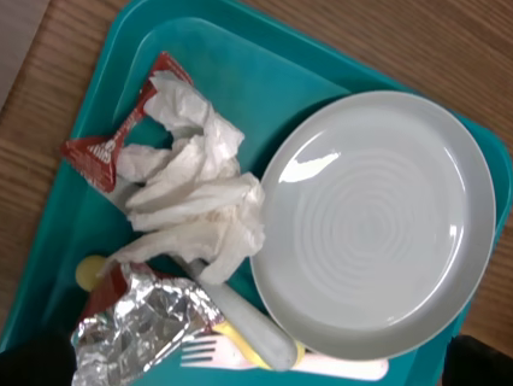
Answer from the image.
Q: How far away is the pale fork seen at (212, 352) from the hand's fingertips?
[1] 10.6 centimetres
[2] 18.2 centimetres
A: 2
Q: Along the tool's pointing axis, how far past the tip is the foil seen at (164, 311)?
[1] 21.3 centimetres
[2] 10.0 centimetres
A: 2
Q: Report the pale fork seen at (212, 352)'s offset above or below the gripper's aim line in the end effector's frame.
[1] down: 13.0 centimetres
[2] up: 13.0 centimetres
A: 1
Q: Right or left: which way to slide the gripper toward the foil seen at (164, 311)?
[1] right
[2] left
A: 2
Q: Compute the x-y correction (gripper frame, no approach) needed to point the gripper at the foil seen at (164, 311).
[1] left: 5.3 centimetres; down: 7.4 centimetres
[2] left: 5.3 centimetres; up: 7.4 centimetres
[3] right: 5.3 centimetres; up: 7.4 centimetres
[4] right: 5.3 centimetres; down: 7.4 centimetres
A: 1
